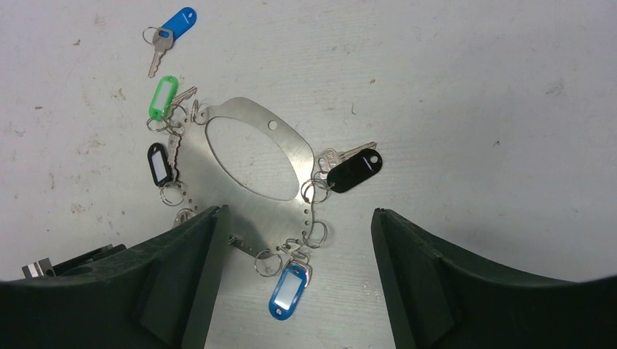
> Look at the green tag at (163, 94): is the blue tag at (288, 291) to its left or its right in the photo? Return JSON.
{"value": "right"}
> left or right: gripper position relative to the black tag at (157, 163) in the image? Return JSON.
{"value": "right"}
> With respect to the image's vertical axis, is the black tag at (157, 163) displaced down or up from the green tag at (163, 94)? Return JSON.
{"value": "down"}
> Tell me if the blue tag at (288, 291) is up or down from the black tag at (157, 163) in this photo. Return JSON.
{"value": "down"}
